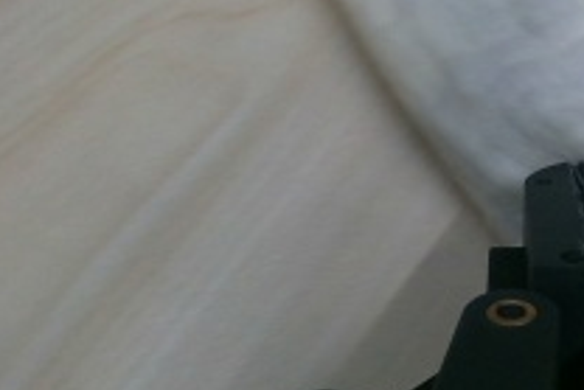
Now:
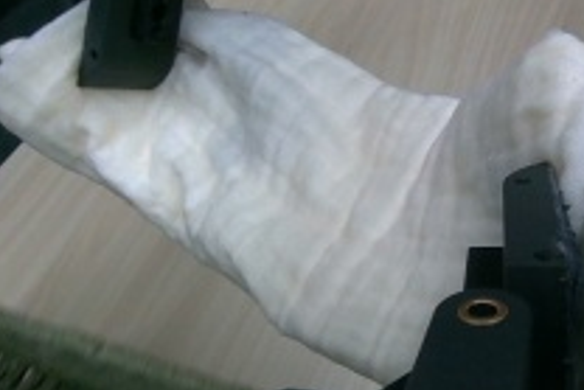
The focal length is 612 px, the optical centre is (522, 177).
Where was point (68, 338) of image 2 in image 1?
out of view
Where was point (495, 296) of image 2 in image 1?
on the gripper
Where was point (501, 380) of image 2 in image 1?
on the gripper
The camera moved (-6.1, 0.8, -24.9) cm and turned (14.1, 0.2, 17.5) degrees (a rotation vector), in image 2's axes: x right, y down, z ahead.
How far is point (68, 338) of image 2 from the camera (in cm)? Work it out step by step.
Match in image 1: out of view, so can't triangulate
Depth ≈ 21.6 cm
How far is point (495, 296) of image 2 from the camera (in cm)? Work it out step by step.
Match in image 1: it moves with the camera, so can't triangulate
Depth ≈ 7.5 cm
